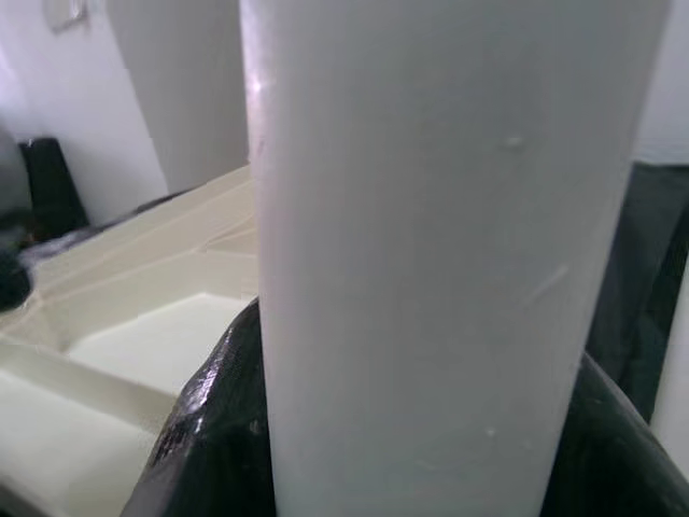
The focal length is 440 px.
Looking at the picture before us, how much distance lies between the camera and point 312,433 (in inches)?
2.17

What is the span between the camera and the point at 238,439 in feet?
0.187

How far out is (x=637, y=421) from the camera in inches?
2.31

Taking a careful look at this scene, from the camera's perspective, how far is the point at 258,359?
0.214 ft

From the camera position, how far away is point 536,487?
5.8 centimetres

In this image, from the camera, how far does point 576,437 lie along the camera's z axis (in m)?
0.059

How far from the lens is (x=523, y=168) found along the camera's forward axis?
0.048 meters

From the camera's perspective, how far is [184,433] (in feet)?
0.186

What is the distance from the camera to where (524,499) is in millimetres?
58
